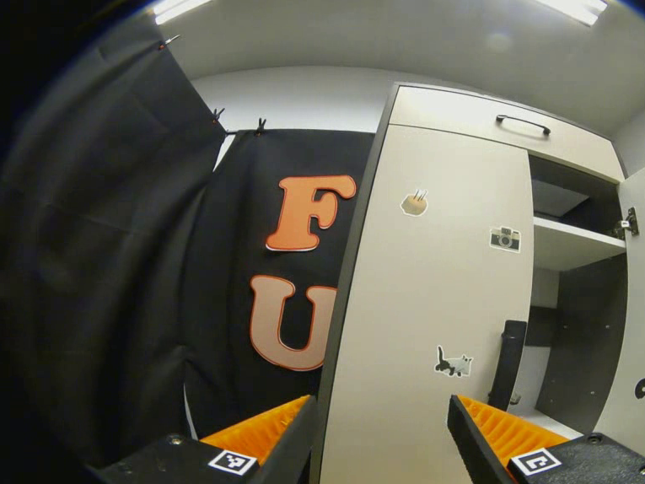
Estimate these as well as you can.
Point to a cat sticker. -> column 454, row 363
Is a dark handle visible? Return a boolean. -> True
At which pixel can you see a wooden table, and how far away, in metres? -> This photo doesn't show any wooden table.
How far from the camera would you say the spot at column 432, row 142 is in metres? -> Approx. 0.418 m.
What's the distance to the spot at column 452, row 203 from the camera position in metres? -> Approx. 0.365 m.
